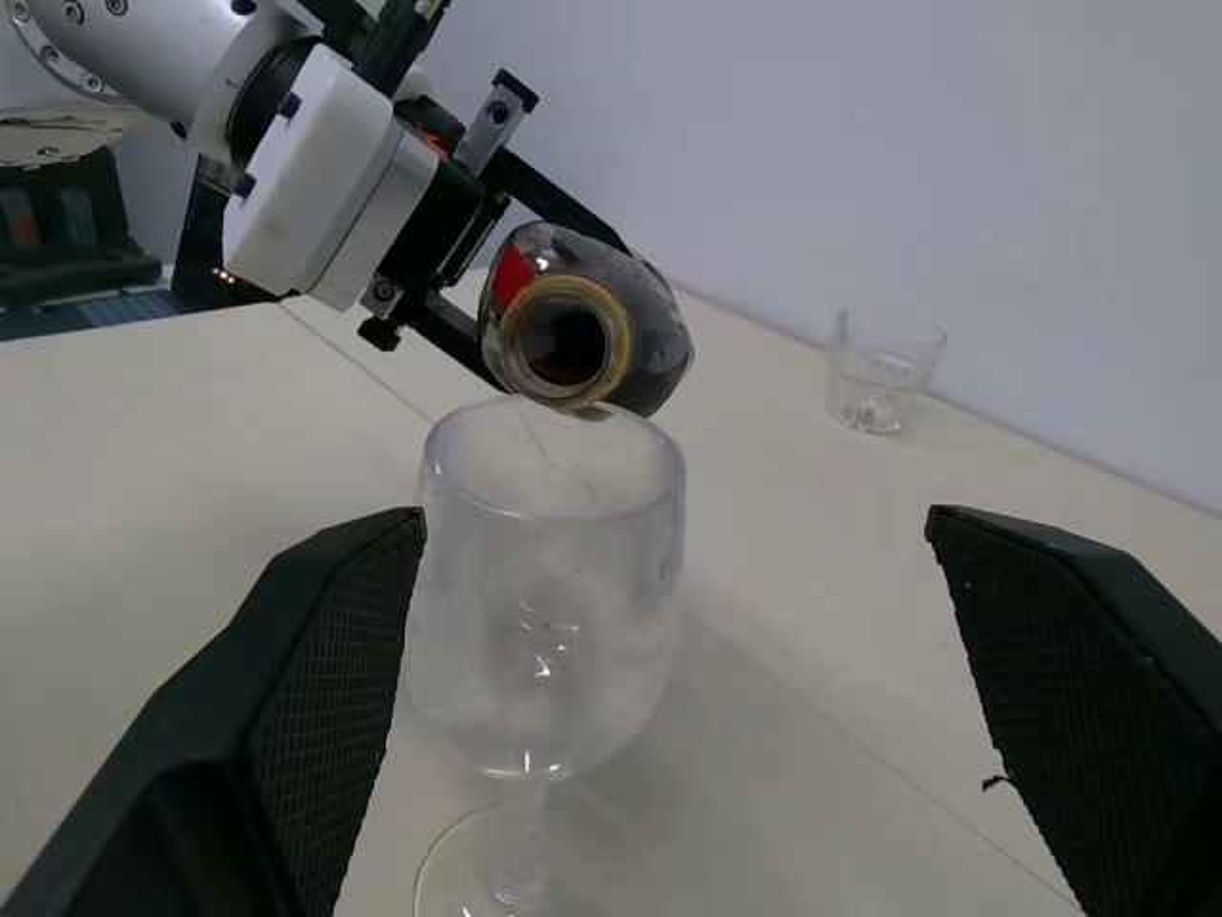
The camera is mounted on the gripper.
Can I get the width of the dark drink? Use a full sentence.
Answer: The real-world width of the dark drink is close to 5.3 centimetres.
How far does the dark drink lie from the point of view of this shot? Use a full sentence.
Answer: The distance from the camera to the dark drink is 17.7 centimetres.
